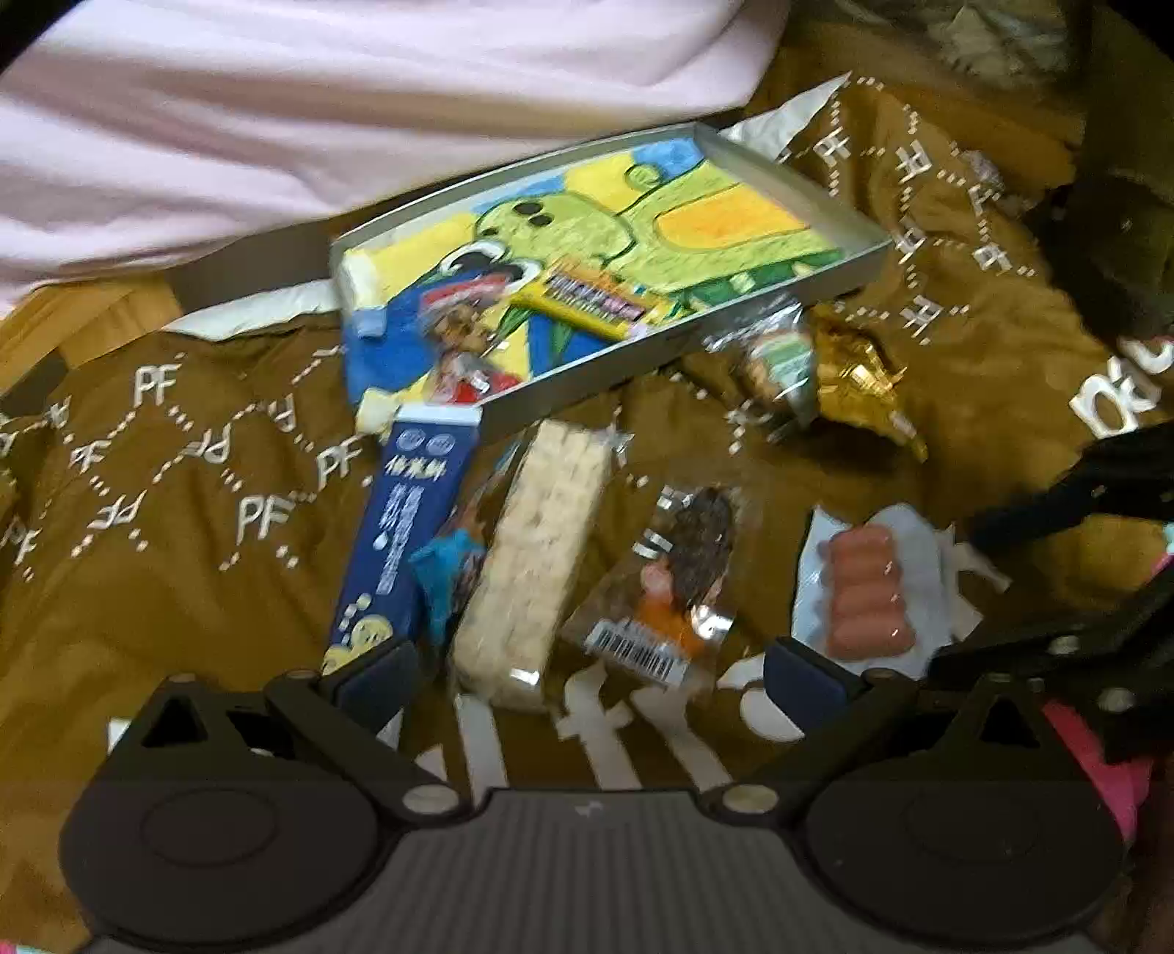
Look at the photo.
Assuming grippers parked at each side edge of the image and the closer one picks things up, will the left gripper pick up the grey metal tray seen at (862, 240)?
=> no
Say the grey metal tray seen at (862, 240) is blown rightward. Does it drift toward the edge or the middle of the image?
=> the edge
